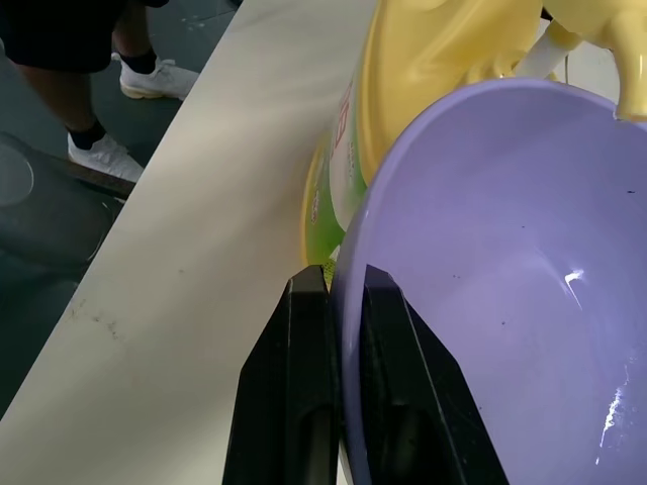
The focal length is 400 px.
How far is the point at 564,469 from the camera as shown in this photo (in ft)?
0.415

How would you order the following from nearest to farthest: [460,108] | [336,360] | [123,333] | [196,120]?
[336,360] → [460,108] → [123,333] → [196,120]

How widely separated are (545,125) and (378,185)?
0.236ft

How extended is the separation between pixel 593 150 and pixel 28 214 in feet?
1.329

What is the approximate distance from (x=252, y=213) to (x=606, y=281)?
8.50 inches

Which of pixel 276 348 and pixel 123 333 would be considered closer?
pixel 276 348

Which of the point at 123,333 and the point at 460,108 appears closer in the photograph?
the point at 460,108

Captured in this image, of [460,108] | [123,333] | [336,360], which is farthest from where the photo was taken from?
[123,333]

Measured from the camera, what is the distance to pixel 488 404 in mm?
125

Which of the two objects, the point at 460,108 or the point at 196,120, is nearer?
the point at 460,108

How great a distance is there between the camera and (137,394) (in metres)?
0.229

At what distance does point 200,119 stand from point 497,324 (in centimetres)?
27.2

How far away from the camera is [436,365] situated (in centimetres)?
6.4

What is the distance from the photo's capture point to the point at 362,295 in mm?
74

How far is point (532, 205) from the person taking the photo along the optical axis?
13.8 cm

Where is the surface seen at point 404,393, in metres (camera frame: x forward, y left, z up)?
(0.059, -0.013, -0.023)

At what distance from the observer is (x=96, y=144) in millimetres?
949

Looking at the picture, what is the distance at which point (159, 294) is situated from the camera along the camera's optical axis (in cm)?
25.4

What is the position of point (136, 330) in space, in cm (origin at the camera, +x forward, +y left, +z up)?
(24.3, 11.1, -5.4)

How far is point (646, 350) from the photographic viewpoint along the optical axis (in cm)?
13.7

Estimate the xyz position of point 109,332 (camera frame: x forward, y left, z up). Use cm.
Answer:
(23.9, 12.6, -5.5)

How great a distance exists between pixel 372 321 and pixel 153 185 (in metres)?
0.258

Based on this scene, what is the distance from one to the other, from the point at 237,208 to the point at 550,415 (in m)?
0.226
